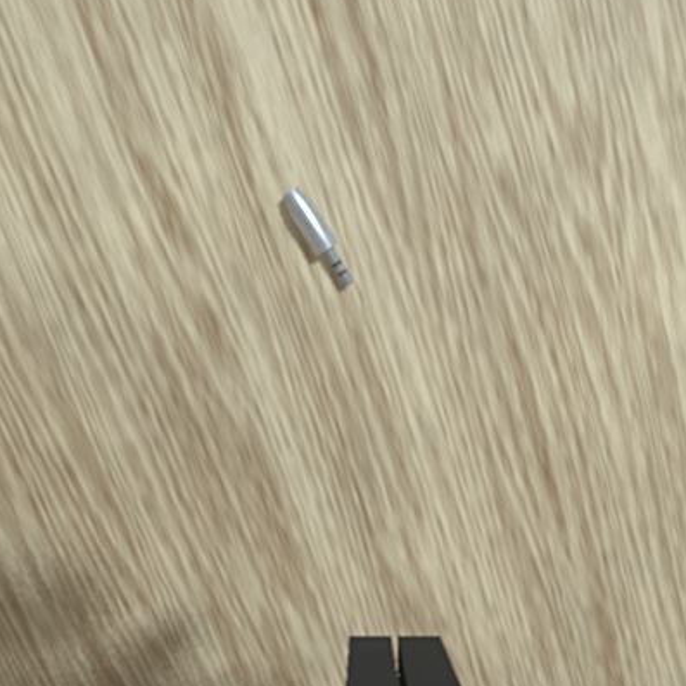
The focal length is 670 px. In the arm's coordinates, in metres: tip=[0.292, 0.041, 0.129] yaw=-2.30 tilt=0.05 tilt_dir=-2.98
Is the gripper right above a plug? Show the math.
Plug: at (315, 230)
Spot straight below the gripper: (349, 388)
Gap right in the picture ≈ -0.012 m
Gap up in the picture ≈ 0.057 m
Picture right, in the arm's axes = (cos(yaw), sin(yaw)) = (cos(-2.30), sin(-2.30)) = (-0.666, -0.746)
Picture up, in the arm's axes = (-sin(yaw), cos(yaw)) = (0.746, -0.666)
Move = gap right * picture right + gap up * picture up = -0.012 * (-0.666, -0.746) + 0.057 * (0.746, -0.666) = (0.051, -0.029) m
New position = tip + move = (0.292, 0.041) + (0.051, -0.029) = (0.343, 0.012) m
Distance to move = sqrt(0.051^2 + (-0.029)^2) = 0.059 m
Lined up (within 0.02 m)? 0.059 >= 0.02, so no
